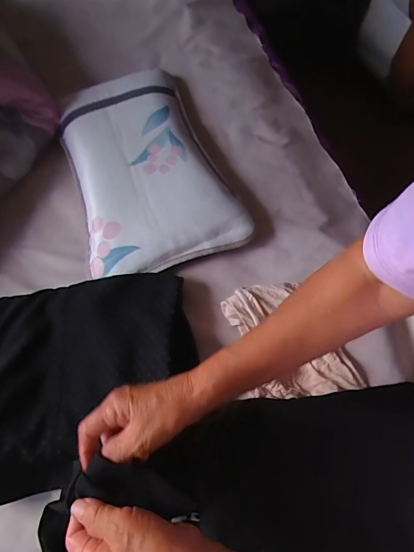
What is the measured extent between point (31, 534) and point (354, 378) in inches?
16.42

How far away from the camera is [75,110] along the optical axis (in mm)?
681

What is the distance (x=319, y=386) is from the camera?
0.450 m

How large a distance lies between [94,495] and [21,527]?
184mm

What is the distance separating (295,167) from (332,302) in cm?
41.7

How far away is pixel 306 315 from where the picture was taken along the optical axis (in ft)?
1.002

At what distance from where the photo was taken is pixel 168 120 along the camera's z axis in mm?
625

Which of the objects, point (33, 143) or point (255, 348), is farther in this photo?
point (33, 143)

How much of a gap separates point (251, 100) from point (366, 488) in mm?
662

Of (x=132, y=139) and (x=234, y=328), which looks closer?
(x=234, y=328)

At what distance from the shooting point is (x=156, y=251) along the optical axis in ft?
1.713

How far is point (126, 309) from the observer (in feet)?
1.556

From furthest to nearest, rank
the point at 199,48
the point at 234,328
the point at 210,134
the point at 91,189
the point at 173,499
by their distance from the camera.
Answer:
the point at 199,48 → the point at 210,134 → the point at 91,189 → the point at 234,328 → the point at 173,499

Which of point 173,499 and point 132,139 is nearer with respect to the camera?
point 173,499

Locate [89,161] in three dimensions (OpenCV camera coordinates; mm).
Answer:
(-204, -198, 617)

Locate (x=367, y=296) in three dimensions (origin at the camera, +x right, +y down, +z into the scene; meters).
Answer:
(0.134, 0.017, 0.299)

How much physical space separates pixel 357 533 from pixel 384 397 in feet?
0.471

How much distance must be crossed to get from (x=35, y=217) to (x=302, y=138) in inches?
20.18

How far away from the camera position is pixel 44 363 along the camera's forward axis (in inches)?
17.59

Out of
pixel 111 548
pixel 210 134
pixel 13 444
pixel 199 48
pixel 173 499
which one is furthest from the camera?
pixel 199 48

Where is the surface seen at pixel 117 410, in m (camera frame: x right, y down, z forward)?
(-0.078, 0.117, 0.311)

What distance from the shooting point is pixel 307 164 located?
65.7cm

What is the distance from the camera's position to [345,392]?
42.7 cm
